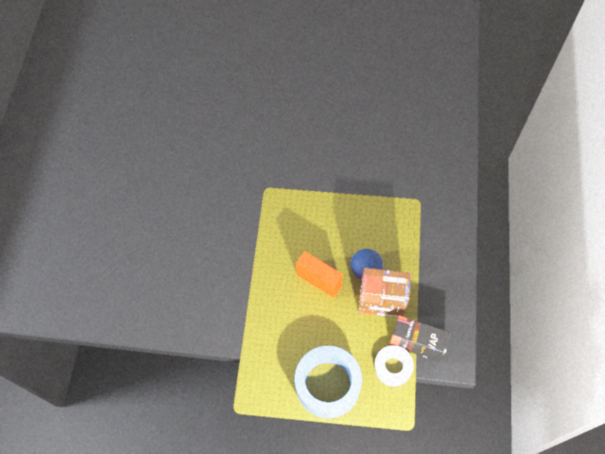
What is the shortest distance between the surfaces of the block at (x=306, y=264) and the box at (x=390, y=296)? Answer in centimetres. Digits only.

3

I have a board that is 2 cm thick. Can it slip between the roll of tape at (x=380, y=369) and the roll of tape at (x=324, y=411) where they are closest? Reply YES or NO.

YES

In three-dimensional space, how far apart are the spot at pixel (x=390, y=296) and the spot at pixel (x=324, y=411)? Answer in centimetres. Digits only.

21

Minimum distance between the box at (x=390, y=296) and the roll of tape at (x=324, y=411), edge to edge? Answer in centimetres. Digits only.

8

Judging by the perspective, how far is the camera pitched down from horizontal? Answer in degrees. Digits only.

65

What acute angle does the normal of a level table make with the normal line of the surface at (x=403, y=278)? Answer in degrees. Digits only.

0

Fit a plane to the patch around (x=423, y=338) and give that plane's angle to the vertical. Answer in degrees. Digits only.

90

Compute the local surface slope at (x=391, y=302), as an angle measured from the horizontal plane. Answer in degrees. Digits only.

90

